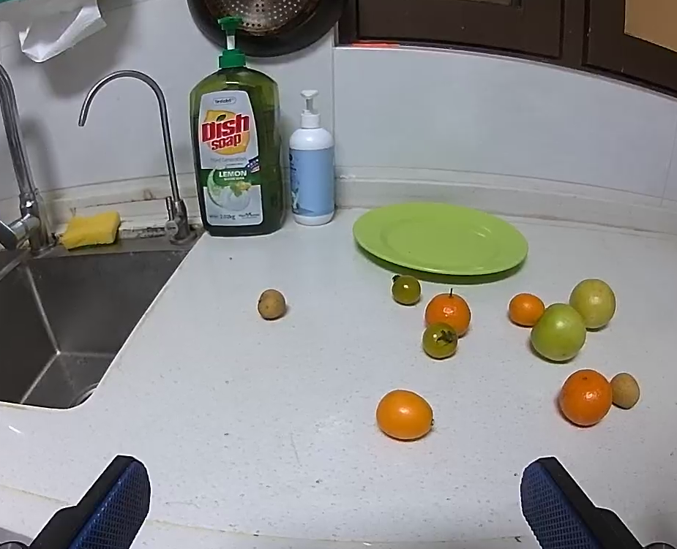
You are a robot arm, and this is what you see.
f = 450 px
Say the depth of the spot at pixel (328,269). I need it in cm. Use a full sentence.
Relative to the camera, the spot at pixel (328,269) sits at a depth of 51.4 centimeters.

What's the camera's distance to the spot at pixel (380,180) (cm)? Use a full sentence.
From the lens, the spot at pixel (380,180) is about 68.1 centimeters away.

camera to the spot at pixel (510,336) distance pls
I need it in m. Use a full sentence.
Seen from the camera, the spot at pixel (510,336) lies at a depth of 0.395 meters.

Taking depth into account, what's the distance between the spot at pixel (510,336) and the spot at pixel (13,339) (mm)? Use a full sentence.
The real-world distance between the spot at pixel (510,336) and the spot at pixel (13,339) is approximately 718 millimeters.

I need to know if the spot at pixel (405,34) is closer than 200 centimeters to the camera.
Yep.

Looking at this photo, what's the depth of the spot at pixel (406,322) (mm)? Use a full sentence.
From the lens, the spot at pixel (406,322) is about 417 millimeters away.

